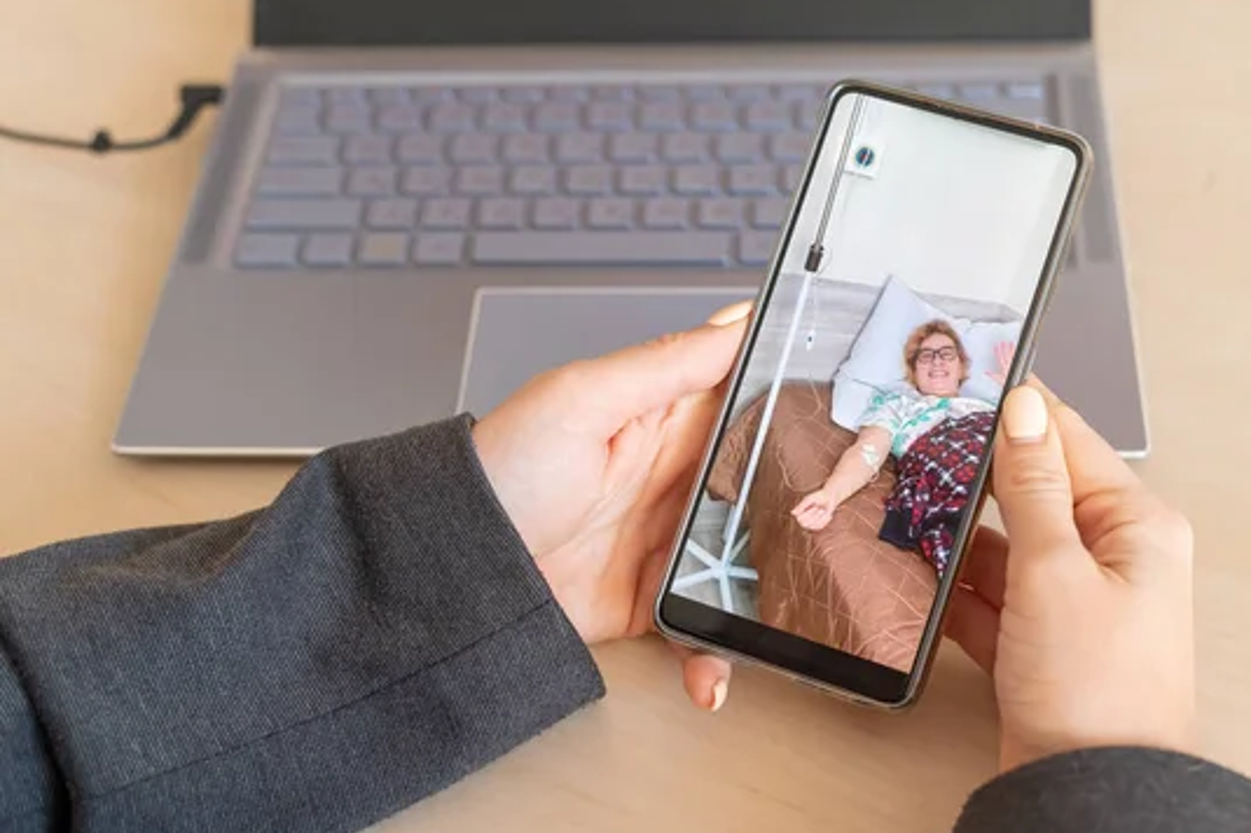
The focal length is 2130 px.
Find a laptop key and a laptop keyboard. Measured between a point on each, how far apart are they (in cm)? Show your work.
Laptop key: pixel (602, 249), depth ≈ 71.5 cm
Laptop keyboard: pixel (543, 169), depth ≈ 74.0 cm
Offset across the image ≈ 3.6 cm
Depth offset = 74.0 - 71.5 = 2.5 cm
Total distance = sqrt(offset across the image^2 + depth offset^2) = sqrt(3.6^2 + 2.5^2) = 4.4 cm
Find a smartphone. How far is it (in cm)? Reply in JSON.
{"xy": [871, 391], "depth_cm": 59.8}
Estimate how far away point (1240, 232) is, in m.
0.711
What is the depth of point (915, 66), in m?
0.758
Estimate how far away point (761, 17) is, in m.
0.768
